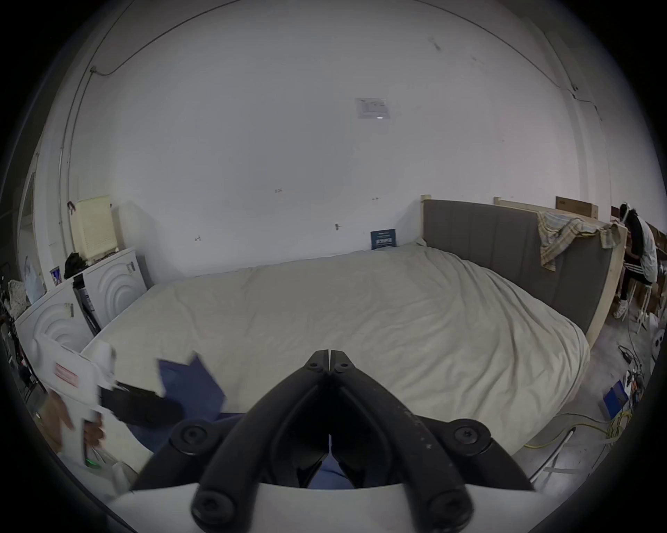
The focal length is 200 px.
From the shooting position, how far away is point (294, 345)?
0.505 m

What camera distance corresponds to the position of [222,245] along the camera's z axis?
1.214m

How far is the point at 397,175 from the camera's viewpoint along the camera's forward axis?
3.898ft

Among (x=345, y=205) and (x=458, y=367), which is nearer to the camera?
(x=458, y=367)

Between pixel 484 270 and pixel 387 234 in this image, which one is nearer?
pixel 484 270

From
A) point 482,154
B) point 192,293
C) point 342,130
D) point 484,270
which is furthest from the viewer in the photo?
point 482,154

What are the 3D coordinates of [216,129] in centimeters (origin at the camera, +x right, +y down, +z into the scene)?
(-78.6, -91.9, 95.2)

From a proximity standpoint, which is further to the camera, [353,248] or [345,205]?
[353,248]

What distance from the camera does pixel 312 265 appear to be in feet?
3.602

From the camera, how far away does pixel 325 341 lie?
506mm

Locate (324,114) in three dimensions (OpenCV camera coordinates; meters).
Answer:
(-0.057, -0.978, 1.013)

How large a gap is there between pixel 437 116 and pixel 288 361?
1737mm

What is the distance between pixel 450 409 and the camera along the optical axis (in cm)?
26.2

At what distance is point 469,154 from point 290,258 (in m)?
1.616

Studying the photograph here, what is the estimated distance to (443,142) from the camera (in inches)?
44.20

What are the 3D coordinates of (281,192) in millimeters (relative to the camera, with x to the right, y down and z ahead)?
(-328, -473, 1155)

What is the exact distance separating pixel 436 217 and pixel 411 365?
92.5 centimetres

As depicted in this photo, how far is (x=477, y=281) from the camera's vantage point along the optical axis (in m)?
0.613

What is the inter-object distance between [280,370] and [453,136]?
1.762 m

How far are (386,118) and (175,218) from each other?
5.366 feet

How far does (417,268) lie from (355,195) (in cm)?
62.9

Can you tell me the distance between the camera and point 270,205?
117.3cm

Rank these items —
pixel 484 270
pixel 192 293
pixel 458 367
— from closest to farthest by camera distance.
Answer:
pixel 458 367
pixel 484 270
pixel 192 293
